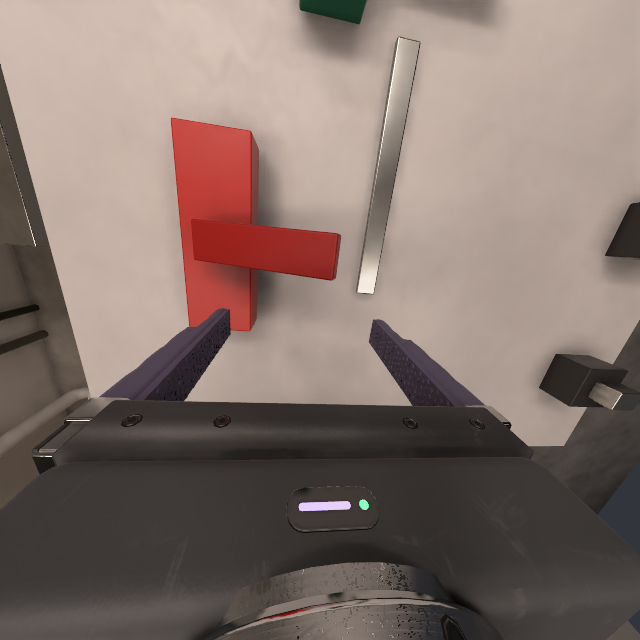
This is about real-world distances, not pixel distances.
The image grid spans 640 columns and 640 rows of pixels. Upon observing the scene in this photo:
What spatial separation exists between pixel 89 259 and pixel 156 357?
0.264 metres

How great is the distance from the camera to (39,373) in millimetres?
1242

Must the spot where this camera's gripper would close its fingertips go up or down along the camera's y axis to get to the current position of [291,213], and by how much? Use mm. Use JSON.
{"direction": "up", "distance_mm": 135}

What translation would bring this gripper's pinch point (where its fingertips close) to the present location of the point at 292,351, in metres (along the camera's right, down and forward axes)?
(-0.025, 0.041, 0.126)

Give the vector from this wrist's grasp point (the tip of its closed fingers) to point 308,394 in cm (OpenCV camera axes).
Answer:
(-0.3, 11.4, 15.5)

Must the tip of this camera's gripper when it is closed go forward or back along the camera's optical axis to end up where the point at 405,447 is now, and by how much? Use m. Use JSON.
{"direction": "back", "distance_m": 0.144}

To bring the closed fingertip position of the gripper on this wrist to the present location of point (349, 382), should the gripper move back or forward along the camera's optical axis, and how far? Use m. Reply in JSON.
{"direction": "forward", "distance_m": 0.155}

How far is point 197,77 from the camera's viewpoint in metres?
0.223

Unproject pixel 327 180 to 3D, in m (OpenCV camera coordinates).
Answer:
(0.009, -0.164, 0.264)

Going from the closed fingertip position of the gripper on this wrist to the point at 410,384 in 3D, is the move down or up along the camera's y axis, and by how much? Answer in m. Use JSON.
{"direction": "down", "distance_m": 0.034}

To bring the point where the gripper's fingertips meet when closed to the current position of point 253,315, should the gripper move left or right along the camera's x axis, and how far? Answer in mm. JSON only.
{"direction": "left", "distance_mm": 68}

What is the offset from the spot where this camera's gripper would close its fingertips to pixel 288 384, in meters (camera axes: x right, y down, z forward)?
(-0.034, 0.095, 0.145)

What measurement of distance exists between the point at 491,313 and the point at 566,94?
0.264 meters

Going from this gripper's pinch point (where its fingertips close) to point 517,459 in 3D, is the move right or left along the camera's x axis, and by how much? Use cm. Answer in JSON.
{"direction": "right", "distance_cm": 7.2}

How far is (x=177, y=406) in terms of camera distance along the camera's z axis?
0.228 ft

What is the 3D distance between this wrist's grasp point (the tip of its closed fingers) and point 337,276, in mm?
122

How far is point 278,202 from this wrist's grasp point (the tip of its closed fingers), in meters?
0.160

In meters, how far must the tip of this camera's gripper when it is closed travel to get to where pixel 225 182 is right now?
0.158

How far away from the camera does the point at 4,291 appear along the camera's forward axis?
1.068 meters

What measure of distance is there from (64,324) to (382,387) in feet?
5.689
